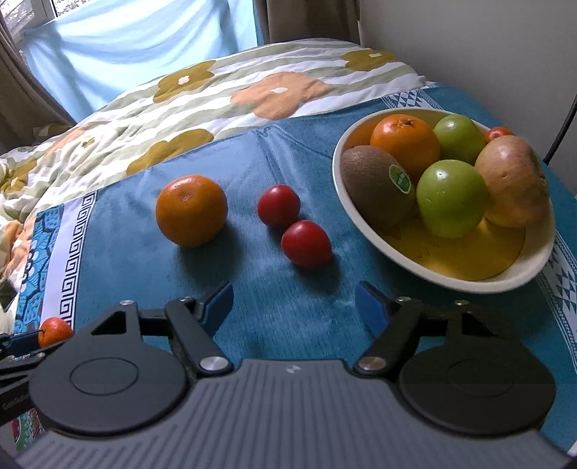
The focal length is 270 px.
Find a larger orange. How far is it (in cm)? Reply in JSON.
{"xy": [191, 209], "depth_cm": 18.2}
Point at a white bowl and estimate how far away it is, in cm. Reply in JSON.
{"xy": [467, 285], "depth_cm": 12.6}
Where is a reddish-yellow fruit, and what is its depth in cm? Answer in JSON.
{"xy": [512, 180], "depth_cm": 13.4}
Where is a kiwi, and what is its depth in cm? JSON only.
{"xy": [377, 189], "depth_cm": 16.6}
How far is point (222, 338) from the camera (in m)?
0.162
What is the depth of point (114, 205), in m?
0.257
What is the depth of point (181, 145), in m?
0.628
